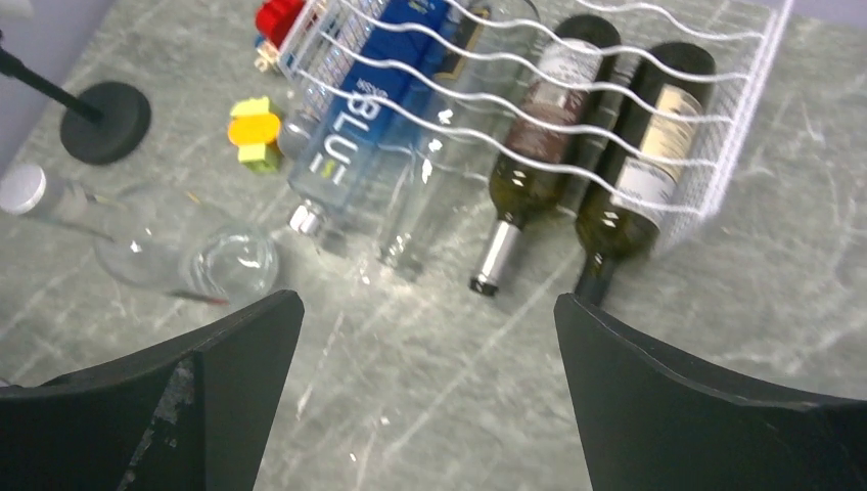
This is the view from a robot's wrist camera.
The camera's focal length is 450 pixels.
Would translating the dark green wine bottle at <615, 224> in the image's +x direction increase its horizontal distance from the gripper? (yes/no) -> Yes.
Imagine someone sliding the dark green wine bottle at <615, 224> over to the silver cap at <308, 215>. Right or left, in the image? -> Left.
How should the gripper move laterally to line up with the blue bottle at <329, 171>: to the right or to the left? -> Left.
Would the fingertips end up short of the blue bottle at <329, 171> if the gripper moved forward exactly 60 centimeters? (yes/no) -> No.
